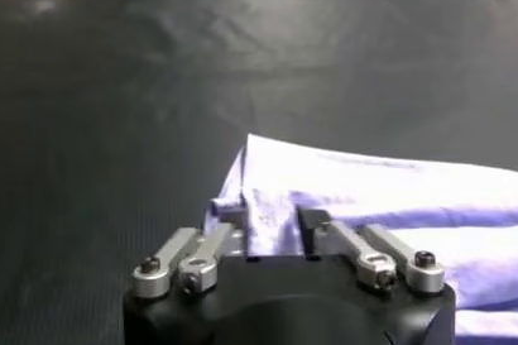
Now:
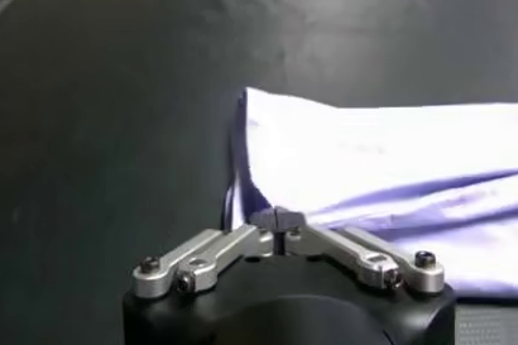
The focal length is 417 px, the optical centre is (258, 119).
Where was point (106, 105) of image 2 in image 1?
[4, 213]
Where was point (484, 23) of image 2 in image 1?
[484, 47]
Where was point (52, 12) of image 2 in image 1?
out of view
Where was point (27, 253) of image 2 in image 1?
out of view
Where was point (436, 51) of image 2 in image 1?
[440, 89]
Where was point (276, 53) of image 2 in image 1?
[243, 106]
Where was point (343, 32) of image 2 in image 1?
[323, 69]
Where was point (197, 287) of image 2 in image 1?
moved
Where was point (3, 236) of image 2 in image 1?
out of view
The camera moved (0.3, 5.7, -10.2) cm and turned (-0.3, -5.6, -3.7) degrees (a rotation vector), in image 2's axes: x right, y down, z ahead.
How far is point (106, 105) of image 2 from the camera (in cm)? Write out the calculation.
In image 1: (4, 213)
Lens distortion: small
With the camera's turn undone = (4, 213) rotated by (0.3, 5.6, 3.7) degrees = (52, 191)
Shift in y = 191 - 105 = 86 px
Pixels from centre = 191 - 119 = 72 px
Depth = (focal length * move down - pixels from centre * move ahead) / shift = (417 * 5.7 - 72 * (-10.2)) / 86 = (2376.9 - (-734.4)) / 86 = 3111.3 / 86 = 36.2 cm
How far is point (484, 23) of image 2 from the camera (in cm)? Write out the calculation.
In image 1: (484, 47)
Lens distortion: small
With the camera's turn undone = (484, 47) rotated by (0.3, 5.6, 3.7) degrees = (545, 57)
Shift in x = 545 - 484 = 61 px
Pixels from centre = 545 - 258 = 287 px
Depth = (focal length * move right - pixels from centre * move ahead) / shift = (417 * 0.3 - 287 * (-10.2)) / 61 = (125.1 - (-2927.4)) / 61 = 3052.5 / 61 = 50.0 cm
